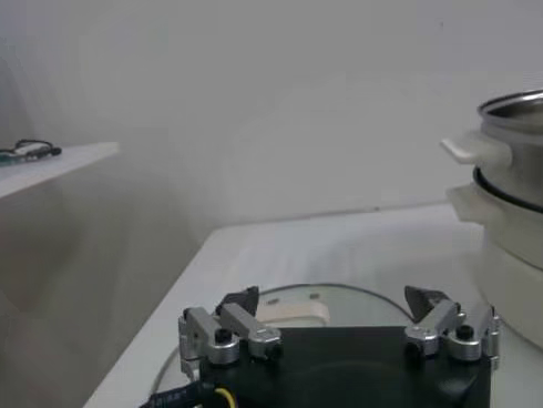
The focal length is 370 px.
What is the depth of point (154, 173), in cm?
73.1
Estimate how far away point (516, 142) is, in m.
0.309
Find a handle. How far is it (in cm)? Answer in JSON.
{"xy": [477, 149], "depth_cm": 33.5}
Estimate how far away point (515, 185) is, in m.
0.325
